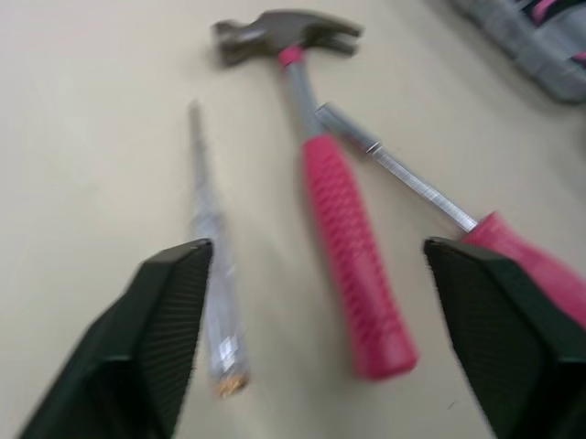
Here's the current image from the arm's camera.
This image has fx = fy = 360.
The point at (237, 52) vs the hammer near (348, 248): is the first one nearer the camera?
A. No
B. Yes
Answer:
A
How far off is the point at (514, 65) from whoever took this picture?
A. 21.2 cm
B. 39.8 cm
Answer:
A
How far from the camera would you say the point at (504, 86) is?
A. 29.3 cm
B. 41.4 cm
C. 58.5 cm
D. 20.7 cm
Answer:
D
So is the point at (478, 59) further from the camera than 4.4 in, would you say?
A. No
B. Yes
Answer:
B
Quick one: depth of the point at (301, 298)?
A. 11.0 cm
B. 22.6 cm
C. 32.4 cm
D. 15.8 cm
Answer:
D
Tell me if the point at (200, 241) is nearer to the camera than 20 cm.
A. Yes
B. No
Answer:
A
